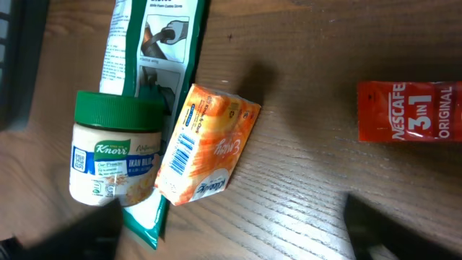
**Find the Knorr jar at (112, 147) in the image. Is the red Nescafe sachet at (411, 109) to the right or left of it?**
right

**In terms of the image's left and right, which way does the small orange tissue pack at (206, 144) go to reach the red Nescafe sachet at (411, 109)?**
right

**Which is it for the Knorr jar at (112, 147) to reach the red Nescafe sachet at (411, 109): farther from the camera, or closer to it?**
closer

